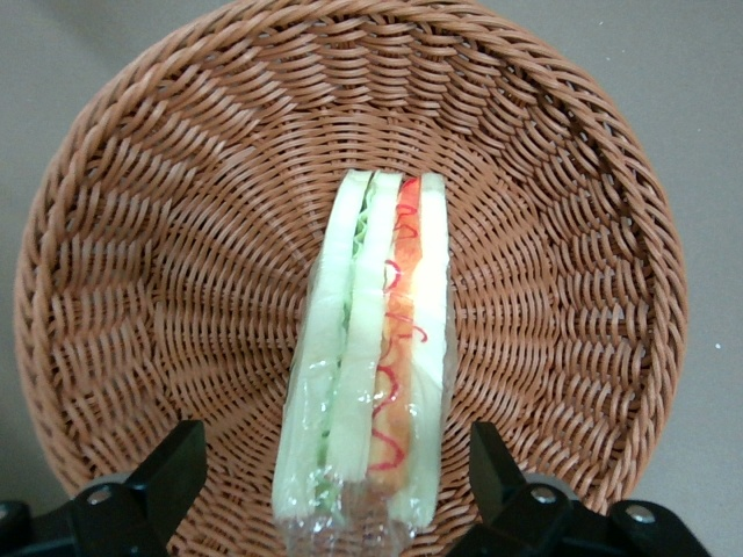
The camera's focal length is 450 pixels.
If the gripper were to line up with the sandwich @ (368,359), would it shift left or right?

Right

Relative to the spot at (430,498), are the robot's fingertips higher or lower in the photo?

Higher

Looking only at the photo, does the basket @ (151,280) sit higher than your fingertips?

Yes

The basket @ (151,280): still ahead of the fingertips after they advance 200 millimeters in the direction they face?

No

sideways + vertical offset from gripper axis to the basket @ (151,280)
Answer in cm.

10.4 centimeters left, 4.2 centimeters up

